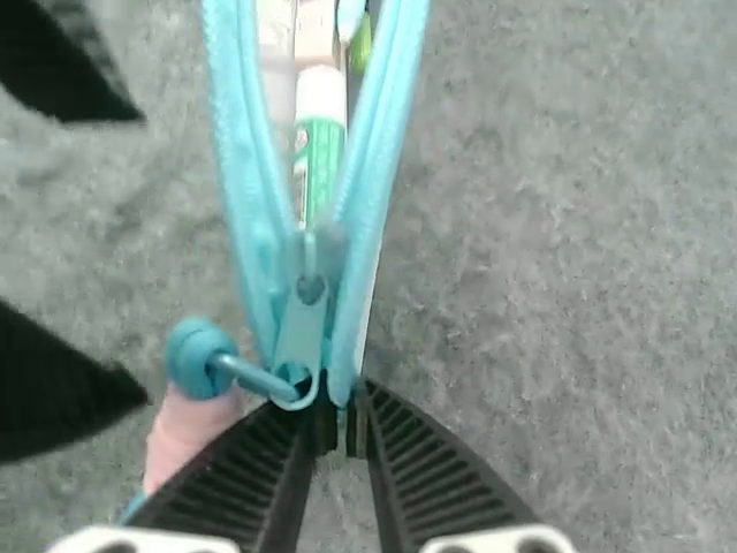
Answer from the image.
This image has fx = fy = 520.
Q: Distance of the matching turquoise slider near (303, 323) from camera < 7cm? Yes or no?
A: no
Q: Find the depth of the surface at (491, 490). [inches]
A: Maybe 3.5in.
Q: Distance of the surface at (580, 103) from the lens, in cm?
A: 26.8cm.
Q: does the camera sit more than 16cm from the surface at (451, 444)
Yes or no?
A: no
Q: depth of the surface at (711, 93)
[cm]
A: Close to 29.4cm.
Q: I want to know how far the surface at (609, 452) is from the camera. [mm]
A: Depth: 228mm.
